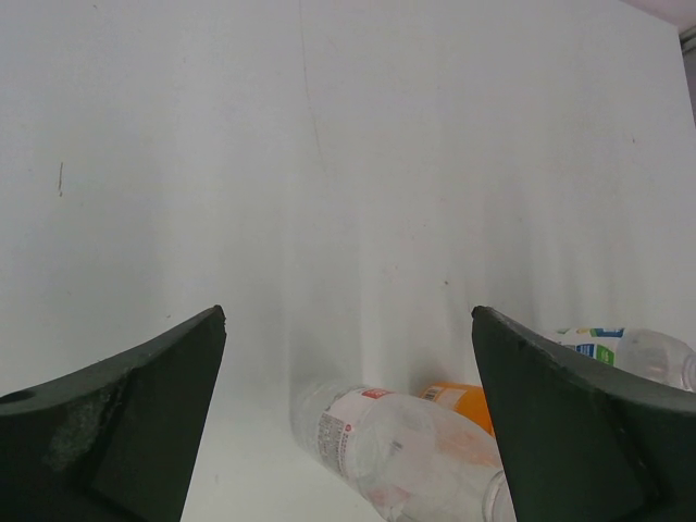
**If you kept only the pixel columns with index below width / 2, would the blue-labelled bottle at [625, 348] still be visible?**
no

**If the screen darkens row by row starting at the bottom, which of the blue-labelled bottle at [625, 348] or the red-labelled bottle at [364, 435] goes dark first?**
the red-labelled bottle

**If you packed items into a bag while scanning the picture left to right, would the blue-labelled bottle at [625, 348] go in after the orange bottle at [470, 397]?**
yes

**A caption banner slides in from one edge of the photo. From which edge, bottom or top, must it come to cover the red-labelled bottle at [364, 435] before the blue-labelled bottle at [625, 348]?**
bottom

**Drawing a vertical divider line midway between the red-labelled bottle at [364, 435] and the orange bottle at [470, 397], which side of it is the red-labelled bottle at [364, 435] on, right or left?**
left

